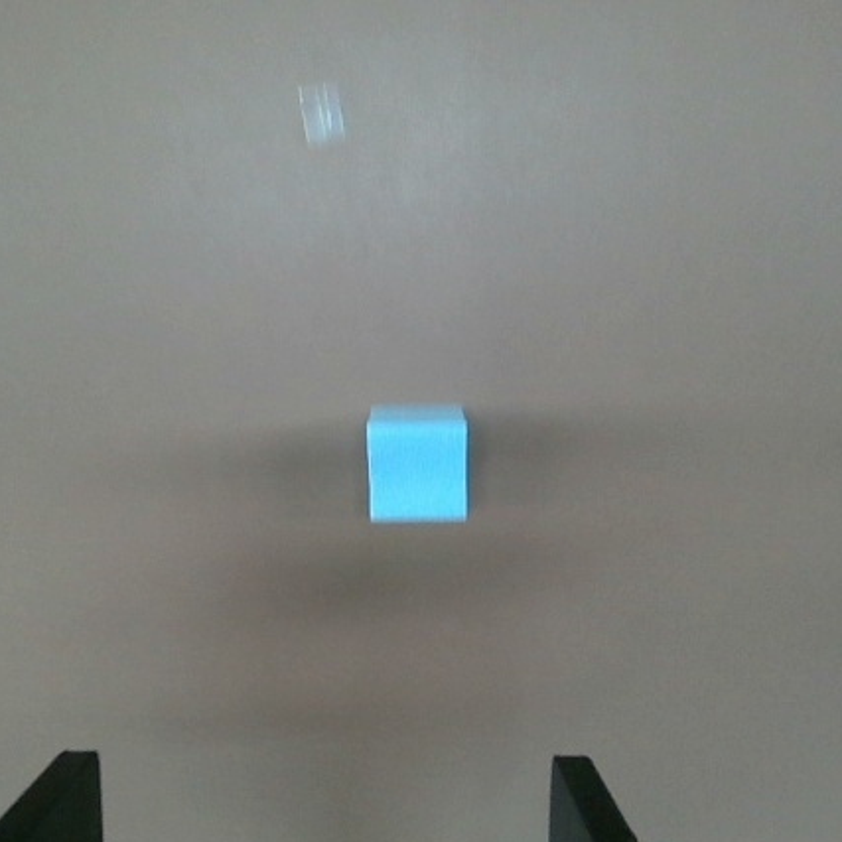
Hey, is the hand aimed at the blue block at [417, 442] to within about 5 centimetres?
No.
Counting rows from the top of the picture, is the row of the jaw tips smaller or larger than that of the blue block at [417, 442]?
Larger.
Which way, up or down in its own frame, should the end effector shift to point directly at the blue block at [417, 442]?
Up.
